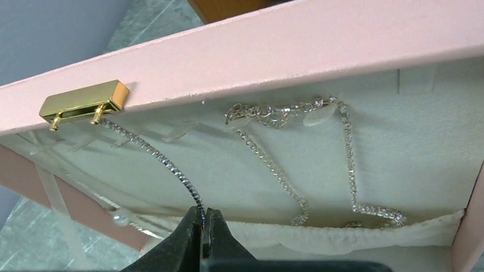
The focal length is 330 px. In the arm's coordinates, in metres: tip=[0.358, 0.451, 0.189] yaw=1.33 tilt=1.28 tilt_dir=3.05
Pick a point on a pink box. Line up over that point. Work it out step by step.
Pink box: pixel (423, 60)
Going straight down, the gripper lands at: (254, 239)
Gap right in the picture ≈ 0.084 m
Gap up in the picture ≈ 0.006 m
Picture right, in the arm's axes = (cos(yaw), sin(yaw)) = (cos(1.33), sin(1.33)) = (0.238, 0.971)
Picture up, in the arm's axes = (-sin(yaw), cos(yaw)) = (-0.971, 0.238)
Move = gap right × picture right + gap up × picture up = 0.084 × (0.238, 0.971) + 0.006 × (-0.971, 0.238) = (0.014, 0.083) m
Target = tip + move = (0.358, 0.451) + (0.014, 0.083) = (0.372, 0.534) m
Distance to move = √(0.014² + 0.083²) = 0.084 m
Lined up to begin with (within 0.02 m)? 0.084 ≥ 0.02, so no
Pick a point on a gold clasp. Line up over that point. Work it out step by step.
Gold clasp: pixel (96, 100)
Going straight down, the gripper lands at: (254, 239)
Gap right in the picture ≈ 0.005 m, ignoring height (the point only appears left of the landing spot because of the viewpoint)
Gap up in the picture ≈ 0.017 m
Picture right, in the arm's axes = (cos(yaw), sin(yaw)) = (cos(1.33), sin(1.33)) = (0.238, 0.971)
Picture up, in the arm's axes = (-sin(yaw), cos(yaw)) = (-0.971, 0.238)
Move = gap right × picture right + gap up × picture up = 0.005 × (0.238, 0.971) + 0.017 × (-0.971, 0.238) = (-0.015, 0.009) m
Target = tip + move = (0.358, 0.451) + (-0.015, 0.009) = (0.343, 0.460) m
Distance to move = √((-0.015)² + 0.009²) = 0.017 m
Lined up to begin with (within 0.02 m)? 0.017 < 0.02, so yes
